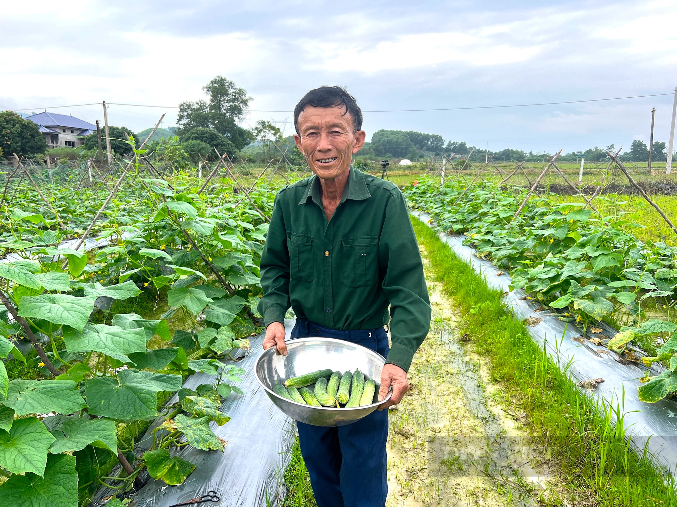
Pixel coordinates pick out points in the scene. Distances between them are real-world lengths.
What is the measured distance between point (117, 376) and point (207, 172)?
1335 cm

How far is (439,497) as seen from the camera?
8.11 feet

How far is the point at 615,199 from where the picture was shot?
5026mm

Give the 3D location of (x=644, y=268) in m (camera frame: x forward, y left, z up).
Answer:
(3.95, -2.81, -0.13)

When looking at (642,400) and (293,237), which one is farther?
(642,400)

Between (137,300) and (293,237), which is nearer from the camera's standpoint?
(293,237)

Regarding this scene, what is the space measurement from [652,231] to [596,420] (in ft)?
21.2

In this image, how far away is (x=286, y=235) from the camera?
212 centimetres

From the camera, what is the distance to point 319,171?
1.85 metres

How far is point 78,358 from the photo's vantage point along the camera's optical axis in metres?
3.03

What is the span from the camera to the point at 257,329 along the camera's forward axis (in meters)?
3.90

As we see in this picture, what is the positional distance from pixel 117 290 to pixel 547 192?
9056 millimetres

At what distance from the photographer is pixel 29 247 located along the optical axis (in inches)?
132

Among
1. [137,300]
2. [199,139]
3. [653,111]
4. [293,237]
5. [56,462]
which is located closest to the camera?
[56,462]

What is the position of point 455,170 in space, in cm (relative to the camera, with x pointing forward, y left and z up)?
(1795, -486, 345)

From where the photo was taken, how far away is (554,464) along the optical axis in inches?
104

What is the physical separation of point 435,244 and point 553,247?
3300 mm

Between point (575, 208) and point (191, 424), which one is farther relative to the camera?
point (575, 208)

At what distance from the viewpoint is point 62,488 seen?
1.44 meters

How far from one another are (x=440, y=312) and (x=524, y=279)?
3.47 feet

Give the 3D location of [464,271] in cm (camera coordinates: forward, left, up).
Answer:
(605, -176, -25)

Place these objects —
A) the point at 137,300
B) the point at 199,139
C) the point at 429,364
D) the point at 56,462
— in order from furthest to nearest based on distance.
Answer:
the point at 199,139, the point at 137,300, the point at 429,364, the point at 56,462

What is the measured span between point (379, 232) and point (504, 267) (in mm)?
4712
